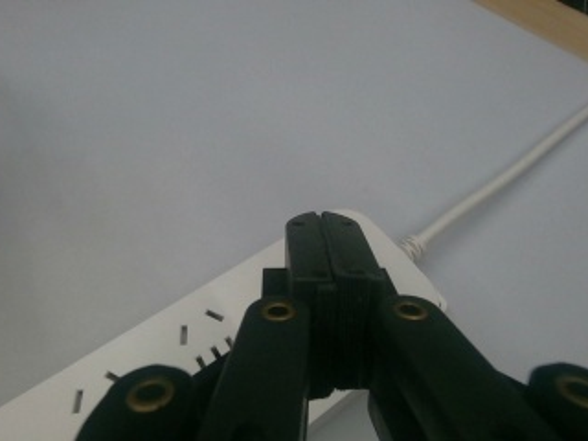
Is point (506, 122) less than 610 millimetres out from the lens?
yep
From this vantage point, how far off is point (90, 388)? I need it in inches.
5.5 inches
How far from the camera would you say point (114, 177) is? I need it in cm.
23.2 centimetres
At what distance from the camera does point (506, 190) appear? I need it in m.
0.236 metres
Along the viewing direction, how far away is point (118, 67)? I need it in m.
0.289 metres
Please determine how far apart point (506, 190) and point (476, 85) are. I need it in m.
0.091 metres
